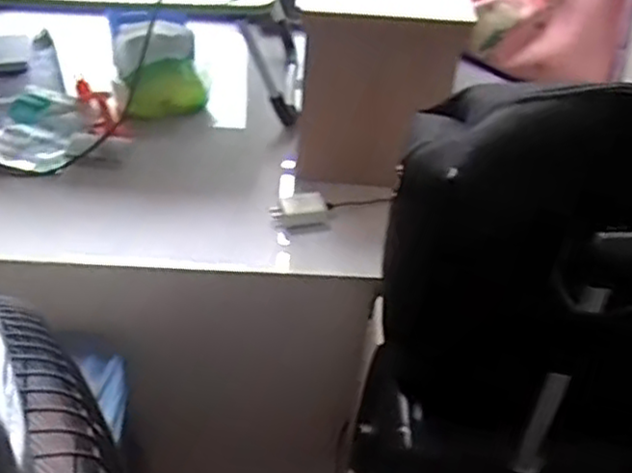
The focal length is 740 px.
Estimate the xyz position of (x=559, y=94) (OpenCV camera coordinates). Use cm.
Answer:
(21.8, -12.7, 66.3)

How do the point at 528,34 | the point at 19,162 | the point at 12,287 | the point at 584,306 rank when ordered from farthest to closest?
the point at 528,34 → the point at 19,162 → the point at 12,287 → the point at 584,306

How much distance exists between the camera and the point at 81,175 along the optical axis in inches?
41.50

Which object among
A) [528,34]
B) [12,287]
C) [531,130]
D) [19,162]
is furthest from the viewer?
[528,34]

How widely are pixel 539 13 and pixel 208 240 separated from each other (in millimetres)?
636

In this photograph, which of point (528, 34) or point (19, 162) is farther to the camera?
point (528, 34)

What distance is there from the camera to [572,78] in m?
1.252

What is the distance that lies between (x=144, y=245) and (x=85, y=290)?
0.594 ft

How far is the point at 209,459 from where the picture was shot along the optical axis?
3.606 ft

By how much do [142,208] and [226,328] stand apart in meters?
0.238

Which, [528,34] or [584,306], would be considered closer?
[584,306]

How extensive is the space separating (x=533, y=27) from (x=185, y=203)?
24.13 inches

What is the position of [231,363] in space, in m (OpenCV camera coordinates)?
(-0.117, 0.177, 1.026)

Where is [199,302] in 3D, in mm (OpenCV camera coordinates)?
(-153, 86, 969)

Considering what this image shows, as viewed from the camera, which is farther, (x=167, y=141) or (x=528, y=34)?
(x=528, y=34)

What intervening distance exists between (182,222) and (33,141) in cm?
25.0

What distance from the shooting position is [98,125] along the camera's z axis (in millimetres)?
1112

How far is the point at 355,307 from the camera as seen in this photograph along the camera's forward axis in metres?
0.944

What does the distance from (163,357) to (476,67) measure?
70.8 centimetres

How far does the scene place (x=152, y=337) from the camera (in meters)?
1.002

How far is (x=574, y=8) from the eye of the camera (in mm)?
1163

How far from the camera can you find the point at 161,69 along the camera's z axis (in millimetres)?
1115

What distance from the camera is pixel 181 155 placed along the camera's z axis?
106.4 centimetres
